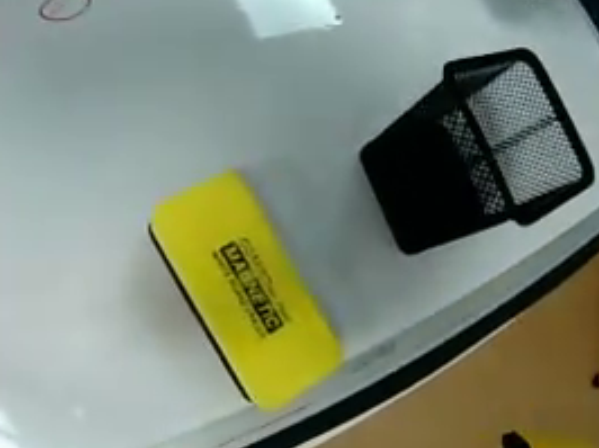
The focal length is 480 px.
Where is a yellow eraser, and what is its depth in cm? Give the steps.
Location: (215, 235)
Edges: (188, 189), (303, 391)
Apparent span = sqrt((303 - 188)**2 + (391 - 189)**2) = 232 px
True span ~ 10.9 cm
Distance = focal length * true span / apparent span = 480 * 10.9 / 232 = 22.6 cm
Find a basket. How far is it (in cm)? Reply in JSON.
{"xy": [485, 154], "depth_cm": 18.0}
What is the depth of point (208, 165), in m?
0.255
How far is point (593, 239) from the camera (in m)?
0.315
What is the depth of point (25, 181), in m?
0.232
